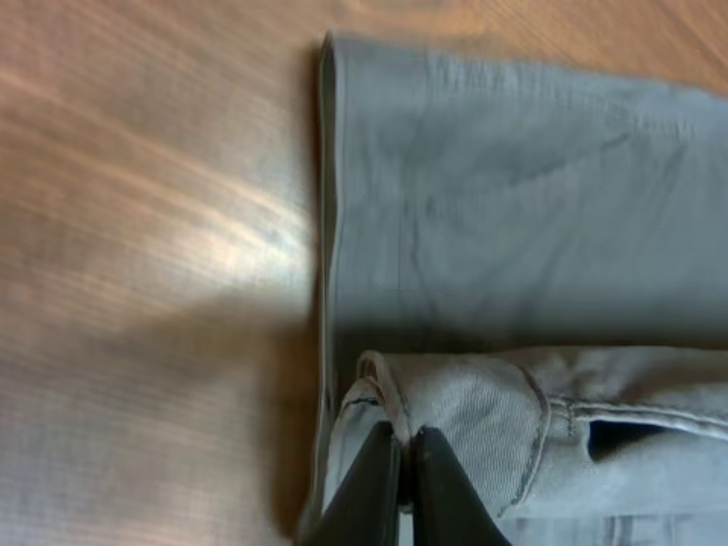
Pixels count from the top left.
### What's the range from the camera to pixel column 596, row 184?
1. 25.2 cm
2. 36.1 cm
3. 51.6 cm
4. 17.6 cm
1

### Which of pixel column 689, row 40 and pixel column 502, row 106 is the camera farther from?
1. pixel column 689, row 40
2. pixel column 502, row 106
1

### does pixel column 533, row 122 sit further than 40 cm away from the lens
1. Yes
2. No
2

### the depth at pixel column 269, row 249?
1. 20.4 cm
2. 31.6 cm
1

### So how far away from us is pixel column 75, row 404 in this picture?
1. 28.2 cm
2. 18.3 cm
2

